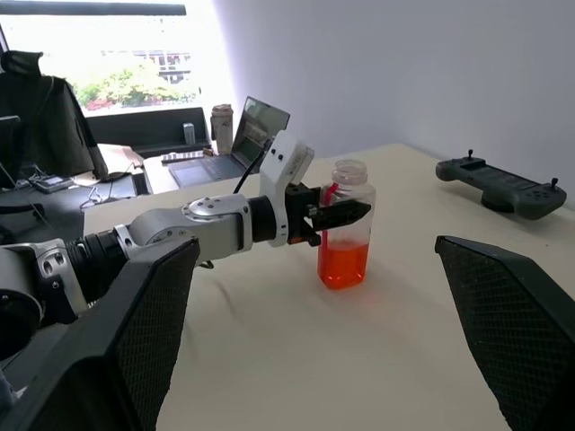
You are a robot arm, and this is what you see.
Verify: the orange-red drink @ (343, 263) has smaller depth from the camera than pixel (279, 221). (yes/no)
no

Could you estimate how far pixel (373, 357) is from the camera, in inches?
13.6 inches

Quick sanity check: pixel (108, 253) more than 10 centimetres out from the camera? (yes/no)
yes

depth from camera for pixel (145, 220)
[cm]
31.7 centimetres

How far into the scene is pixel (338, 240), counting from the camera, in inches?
15.7 inches

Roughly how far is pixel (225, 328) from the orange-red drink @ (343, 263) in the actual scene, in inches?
6.0 inches

